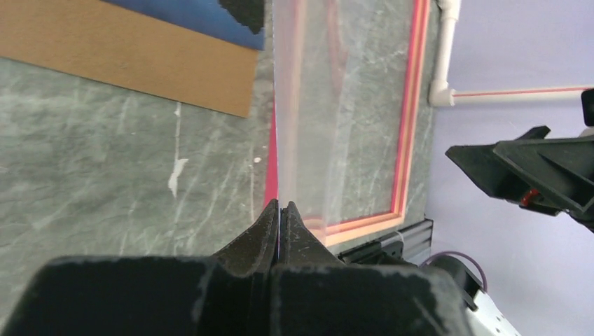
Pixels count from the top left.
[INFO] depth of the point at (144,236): 23 centimeters
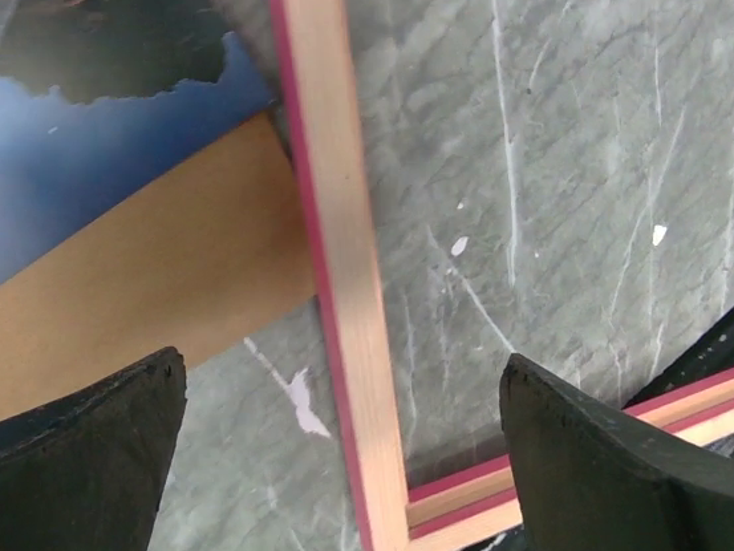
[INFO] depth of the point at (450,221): 22 centimeters
